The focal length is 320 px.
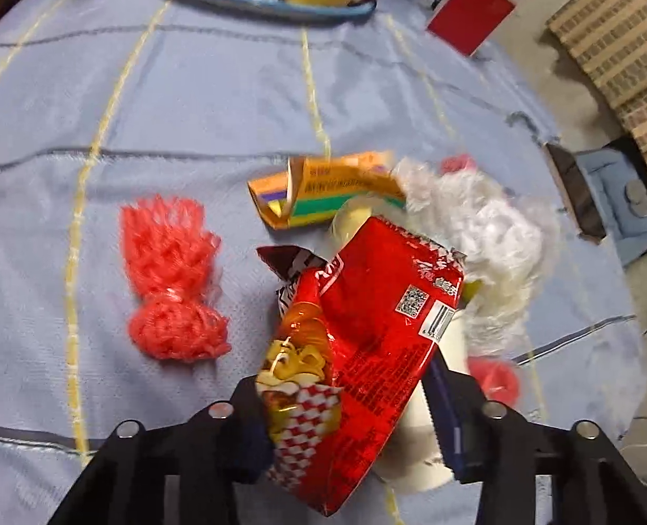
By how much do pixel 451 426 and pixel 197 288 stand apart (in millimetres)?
109

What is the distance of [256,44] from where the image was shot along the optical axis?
0.244 metres

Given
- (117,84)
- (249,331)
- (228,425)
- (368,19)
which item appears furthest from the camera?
(368,19)

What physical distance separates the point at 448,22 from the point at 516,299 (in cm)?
46.9

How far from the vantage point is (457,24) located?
1.264 ft

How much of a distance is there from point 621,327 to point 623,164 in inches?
33.18

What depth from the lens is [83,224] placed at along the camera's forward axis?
141 mm

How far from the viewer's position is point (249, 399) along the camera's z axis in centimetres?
8.6

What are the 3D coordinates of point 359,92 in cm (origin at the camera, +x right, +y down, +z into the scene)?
(2.9, -15.4, 26.5)

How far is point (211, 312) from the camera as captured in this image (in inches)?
5.19

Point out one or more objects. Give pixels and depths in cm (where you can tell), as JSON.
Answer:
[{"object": "white cup", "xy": [430, 435]}, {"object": "blue tablecloth", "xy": [147, 113], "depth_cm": 18.0}, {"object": "red foam net", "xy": [172, 278]}, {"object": "red snack bag", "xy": [359, 352], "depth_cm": 9.7}, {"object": "clear dome", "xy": [356, 220]}, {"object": "orange carton wrapper", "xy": [327, 187], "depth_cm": 15.6}]

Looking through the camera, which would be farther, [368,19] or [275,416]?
[368,19]

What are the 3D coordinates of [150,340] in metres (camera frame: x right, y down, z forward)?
(-0.072, 0.031, 0.117)

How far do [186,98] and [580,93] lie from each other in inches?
57.88

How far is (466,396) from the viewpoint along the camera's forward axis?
0.259 ft

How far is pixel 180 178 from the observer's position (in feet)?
0.566

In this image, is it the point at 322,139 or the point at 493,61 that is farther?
the point at 493,61

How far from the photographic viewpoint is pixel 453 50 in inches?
16.47
